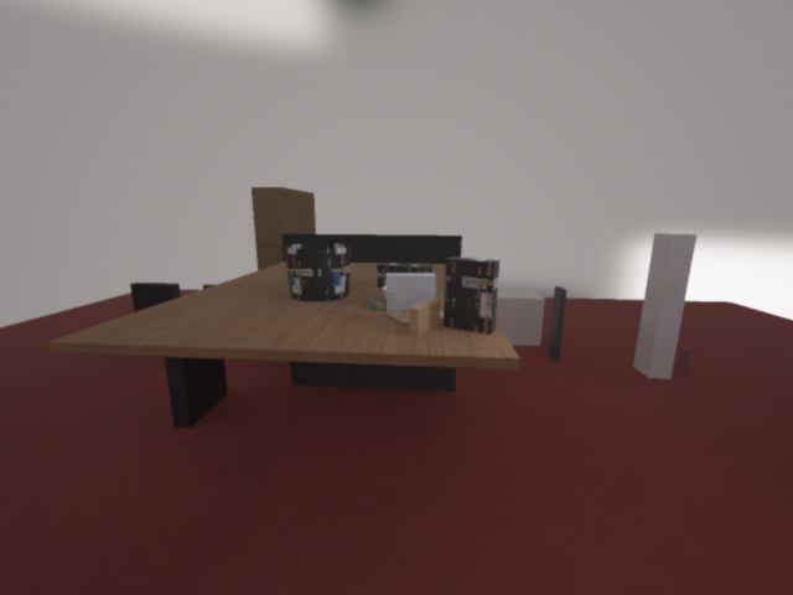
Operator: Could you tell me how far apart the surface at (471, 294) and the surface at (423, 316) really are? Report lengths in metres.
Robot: 0.145 meters
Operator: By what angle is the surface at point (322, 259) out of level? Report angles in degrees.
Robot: 87 degrees
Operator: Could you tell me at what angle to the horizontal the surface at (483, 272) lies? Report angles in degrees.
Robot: 90 degrees
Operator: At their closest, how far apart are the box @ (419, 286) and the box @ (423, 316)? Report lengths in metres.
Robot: 0.149 meters
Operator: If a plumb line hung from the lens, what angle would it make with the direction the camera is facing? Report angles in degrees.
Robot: 77 degrees
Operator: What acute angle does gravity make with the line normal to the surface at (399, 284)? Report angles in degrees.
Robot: 90 degrees
